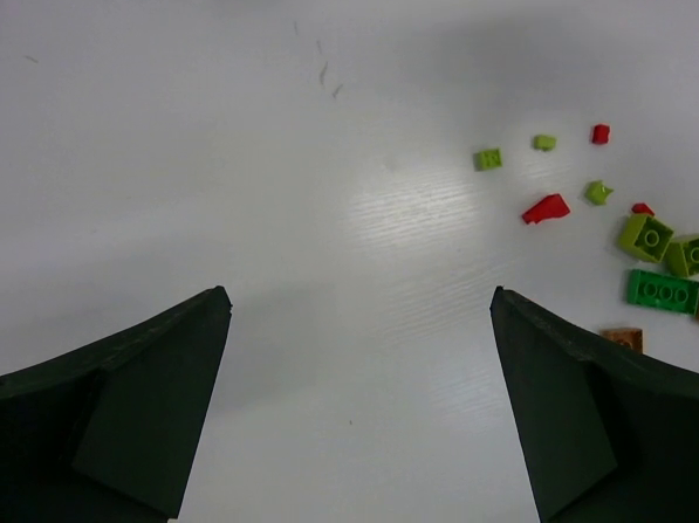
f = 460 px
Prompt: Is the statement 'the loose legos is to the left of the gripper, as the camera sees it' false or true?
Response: false

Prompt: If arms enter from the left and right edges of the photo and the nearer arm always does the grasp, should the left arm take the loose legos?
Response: no

